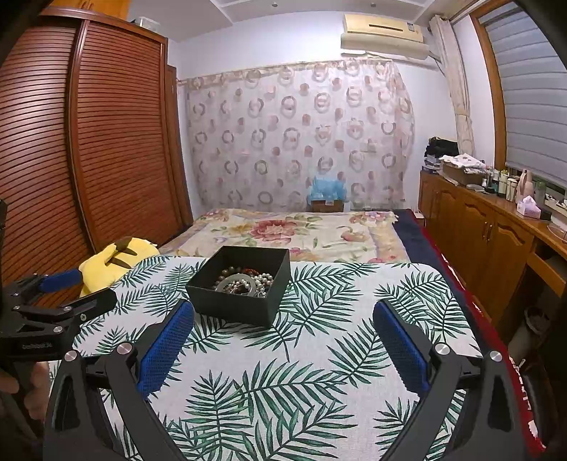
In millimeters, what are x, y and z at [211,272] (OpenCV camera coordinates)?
(-122, 72, 360)

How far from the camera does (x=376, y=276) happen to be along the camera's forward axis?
364 mm

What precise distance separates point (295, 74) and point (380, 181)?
1.334 meters

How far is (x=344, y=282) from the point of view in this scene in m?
0.361

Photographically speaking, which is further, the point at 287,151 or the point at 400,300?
the point at 287,151

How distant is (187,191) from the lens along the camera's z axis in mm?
2245

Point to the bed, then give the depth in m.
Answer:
[302, 231], 1.273 m

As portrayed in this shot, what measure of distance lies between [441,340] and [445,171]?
177.9cm

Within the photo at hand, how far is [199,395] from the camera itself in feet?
0.605

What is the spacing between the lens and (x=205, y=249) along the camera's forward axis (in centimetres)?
109.3

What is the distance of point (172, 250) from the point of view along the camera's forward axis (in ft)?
3.322

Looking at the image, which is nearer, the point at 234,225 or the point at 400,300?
the point at 400,300

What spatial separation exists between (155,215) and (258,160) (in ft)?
4.065

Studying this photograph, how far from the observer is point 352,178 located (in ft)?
6.732

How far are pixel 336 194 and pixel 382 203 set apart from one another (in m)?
0.493

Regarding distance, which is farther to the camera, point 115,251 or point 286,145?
point 286,145

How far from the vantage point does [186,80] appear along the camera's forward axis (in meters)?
1.854

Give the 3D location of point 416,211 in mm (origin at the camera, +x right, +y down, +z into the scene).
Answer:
(1396, -215, 2039)
